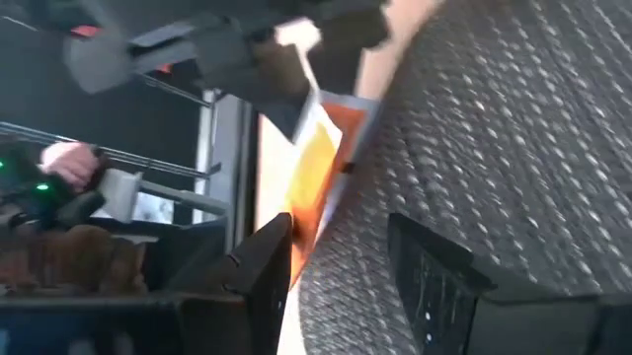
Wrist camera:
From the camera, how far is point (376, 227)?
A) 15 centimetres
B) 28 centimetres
A)
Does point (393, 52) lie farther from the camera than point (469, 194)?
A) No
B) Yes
B)
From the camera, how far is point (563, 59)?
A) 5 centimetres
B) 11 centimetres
B)
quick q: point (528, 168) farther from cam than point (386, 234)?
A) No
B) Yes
A)
